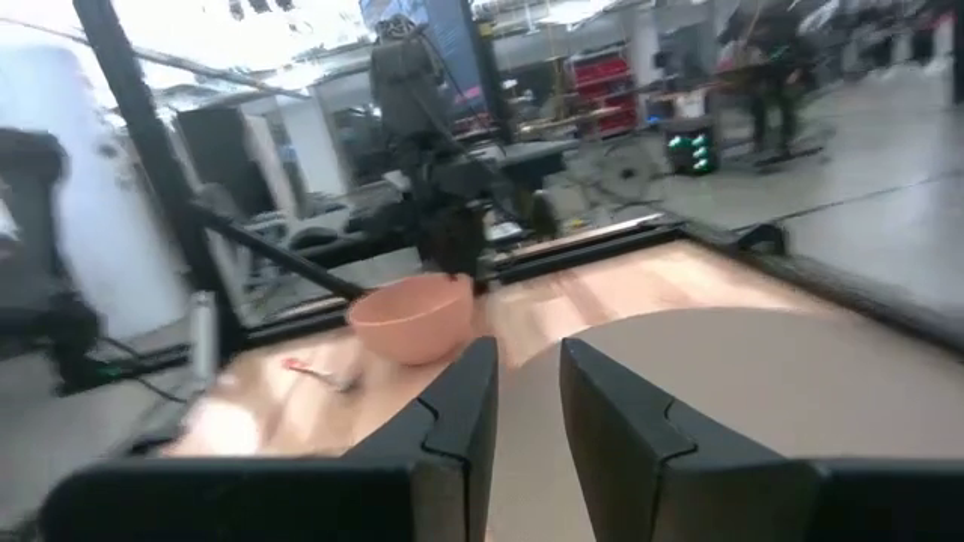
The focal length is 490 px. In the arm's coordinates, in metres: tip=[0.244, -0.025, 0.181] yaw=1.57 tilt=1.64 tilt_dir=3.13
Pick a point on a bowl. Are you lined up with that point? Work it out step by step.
Bowl: at (410, 321)
Spot straight below the gripper: below the picture
Error right in the picture ≈ -0.119 m
Error up in the picture ≈ 0.392 m
Picture right, in the arm's axes = (cos(yaw), sin(yaw)) = (cos(1.57), sin(1.57)) = (0.001, 1.000)
Picture up, in the arm's axes = (-sin(yaw), cos(yaw)) = (-1.000, 0.001)
Move = error right · picture right + error up · picture up = -0.119 · (0.001, 1.000) + 0.392 · (-1.000, 0.001) = (-0.392, -0.119) m
Goal = tip + move = (0.244, -0.025) + (-0.392, -0.119) = (-0.148, -0.144) m
Length of the move = √((-0.392)² + (-0.119)²) = 0.410 m
Lined up (within 0.02 m)? 0.410 ≥ 0.02, so no
